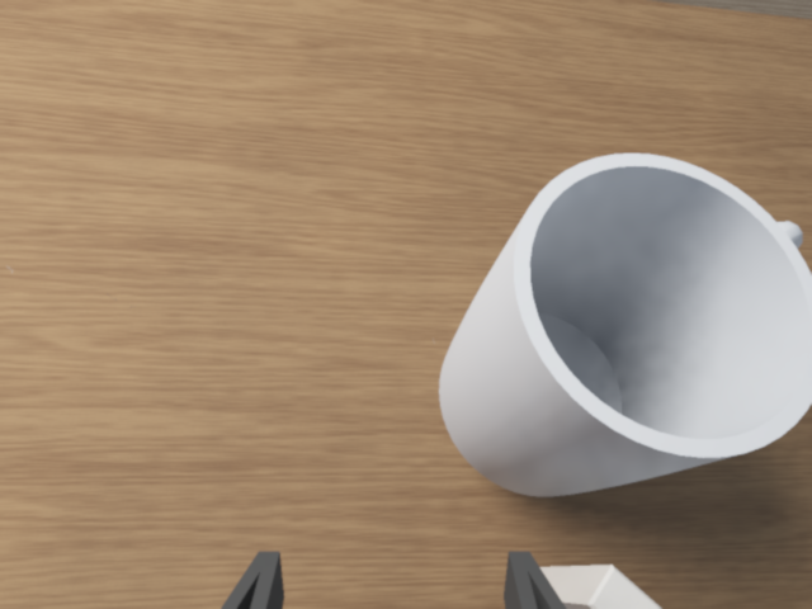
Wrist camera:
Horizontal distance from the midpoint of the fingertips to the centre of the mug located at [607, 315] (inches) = 4 inches
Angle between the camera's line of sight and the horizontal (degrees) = 65°
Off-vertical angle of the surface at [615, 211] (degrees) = 0°
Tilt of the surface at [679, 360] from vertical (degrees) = 2°
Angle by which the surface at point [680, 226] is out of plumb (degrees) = 0°
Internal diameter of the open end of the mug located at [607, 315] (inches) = 3 inches
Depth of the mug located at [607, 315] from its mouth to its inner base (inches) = 4 inches
